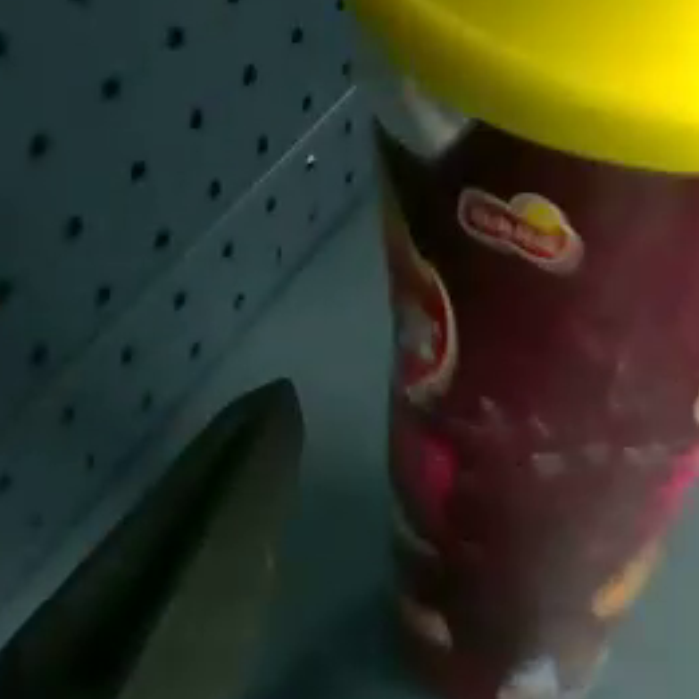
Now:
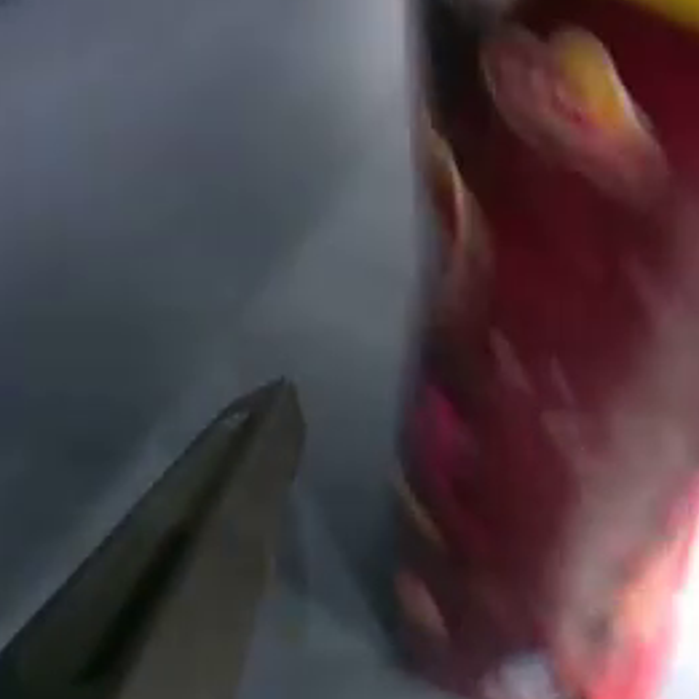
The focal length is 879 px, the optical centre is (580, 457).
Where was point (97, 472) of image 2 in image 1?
out of view
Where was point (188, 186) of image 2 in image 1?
hidden
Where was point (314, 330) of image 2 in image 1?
[681, 581]
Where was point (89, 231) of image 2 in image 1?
hidden
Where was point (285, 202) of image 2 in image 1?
hidden
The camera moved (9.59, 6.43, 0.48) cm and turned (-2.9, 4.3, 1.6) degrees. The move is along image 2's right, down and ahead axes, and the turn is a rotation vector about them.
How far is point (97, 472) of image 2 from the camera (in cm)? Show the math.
Match in image 1: out of view, so can't triangulate
Depth by eye ≈ 24.0 cm
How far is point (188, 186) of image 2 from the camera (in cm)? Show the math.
Match in image 1: hidden, so can't triangulate
Depth by eye ≈ 29.6 cm
